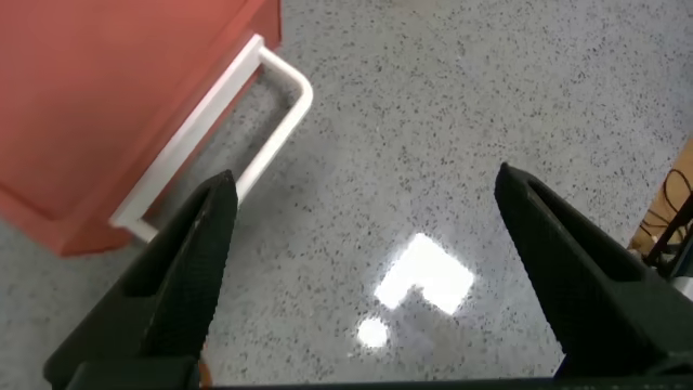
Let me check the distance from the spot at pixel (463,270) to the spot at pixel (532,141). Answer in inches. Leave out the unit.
5.1
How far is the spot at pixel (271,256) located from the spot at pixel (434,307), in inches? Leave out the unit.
5.4
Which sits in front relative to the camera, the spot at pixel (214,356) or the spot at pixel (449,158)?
spot at pixel (214,356)
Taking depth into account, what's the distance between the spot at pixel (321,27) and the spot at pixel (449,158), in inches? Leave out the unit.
6.1
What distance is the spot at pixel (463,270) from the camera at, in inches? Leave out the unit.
11.4
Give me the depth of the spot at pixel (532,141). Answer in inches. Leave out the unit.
12.1
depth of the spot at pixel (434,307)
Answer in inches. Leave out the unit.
11.2
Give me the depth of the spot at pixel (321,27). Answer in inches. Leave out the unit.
11.4
